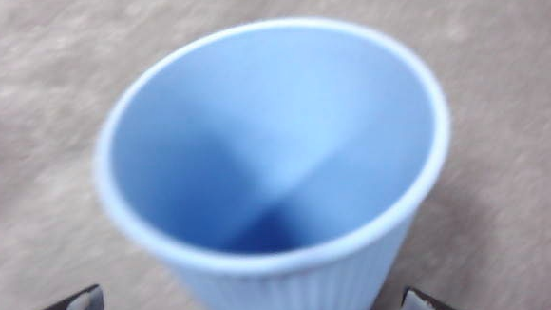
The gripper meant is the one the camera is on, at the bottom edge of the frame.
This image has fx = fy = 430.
the cup near column 271, row 158 lateral position vs fingertips: 7 mm right
end effector to the cup near column 271, row 158 axial: 45 mm
